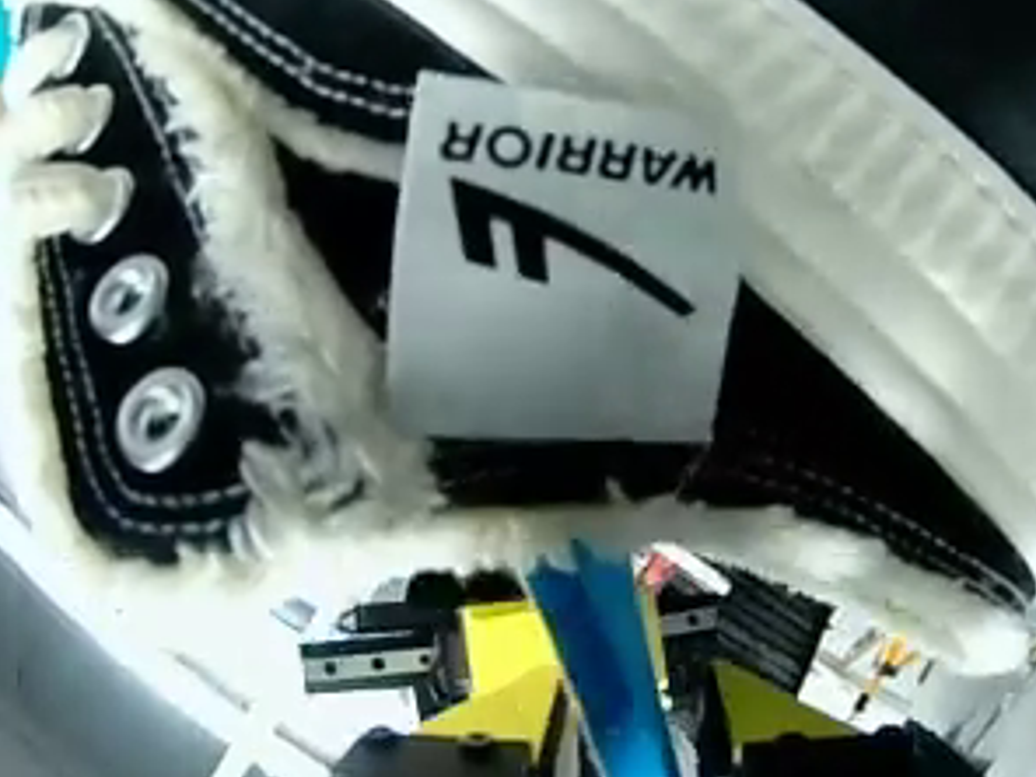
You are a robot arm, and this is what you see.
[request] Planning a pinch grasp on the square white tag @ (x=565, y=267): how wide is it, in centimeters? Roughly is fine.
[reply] 4
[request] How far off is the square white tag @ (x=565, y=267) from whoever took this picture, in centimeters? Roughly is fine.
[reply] 8
